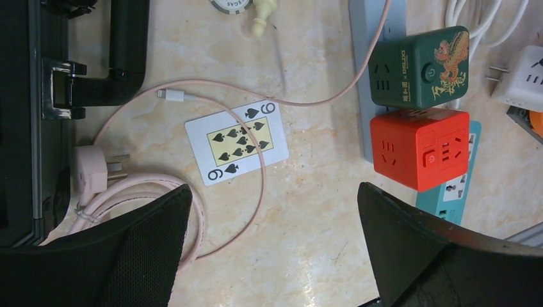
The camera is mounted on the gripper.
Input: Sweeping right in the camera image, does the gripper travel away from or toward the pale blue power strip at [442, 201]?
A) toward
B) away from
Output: A) toward
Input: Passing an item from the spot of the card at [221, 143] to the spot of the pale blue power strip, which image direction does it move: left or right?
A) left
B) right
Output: B) right
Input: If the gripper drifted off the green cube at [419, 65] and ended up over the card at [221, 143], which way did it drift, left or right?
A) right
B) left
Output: B) left
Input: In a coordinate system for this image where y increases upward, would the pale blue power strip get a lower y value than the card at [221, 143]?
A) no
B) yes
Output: B) yes
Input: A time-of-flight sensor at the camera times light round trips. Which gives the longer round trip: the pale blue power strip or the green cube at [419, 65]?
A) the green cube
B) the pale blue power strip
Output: B) the pale blue power strip
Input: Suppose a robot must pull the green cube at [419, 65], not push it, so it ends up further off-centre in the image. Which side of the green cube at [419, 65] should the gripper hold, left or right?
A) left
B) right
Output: B) right
